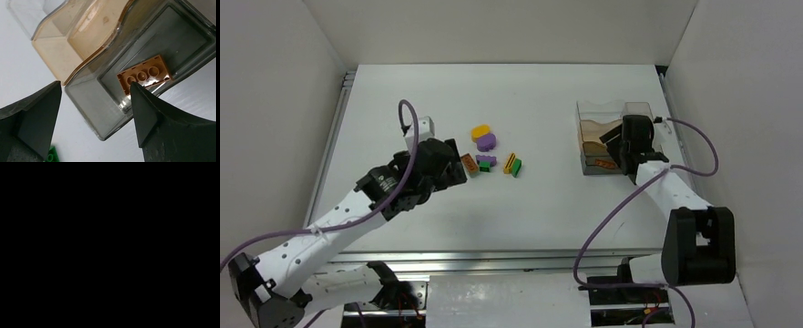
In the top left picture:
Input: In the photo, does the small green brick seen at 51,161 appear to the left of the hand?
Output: Yes.
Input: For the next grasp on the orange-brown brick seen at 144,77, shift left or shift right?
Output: The orange-brown brick seen at 144,77? right.
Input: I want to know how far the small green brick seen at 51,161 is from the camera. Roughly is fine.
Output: Close to 34 centimetres.
